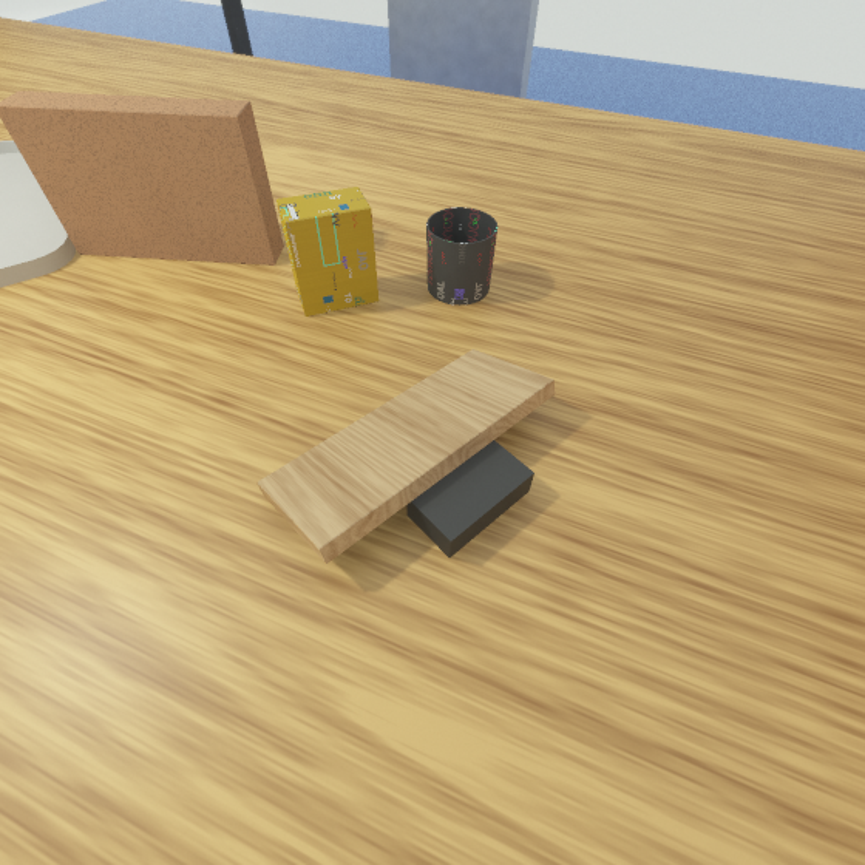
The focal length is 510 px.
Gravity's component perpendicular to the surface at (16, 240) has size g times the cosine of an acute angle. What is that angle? Around 0 deg
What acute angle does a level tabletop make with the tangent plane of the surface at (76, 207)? Around 90 deg
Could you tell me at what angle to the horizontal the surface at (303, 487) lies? Around 17 deg
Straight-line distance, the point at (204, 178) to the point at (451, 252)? Around 20.3 centimeters
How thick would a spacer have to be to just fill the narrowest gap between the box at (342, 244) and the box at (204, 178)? Around 4.8 centimeters
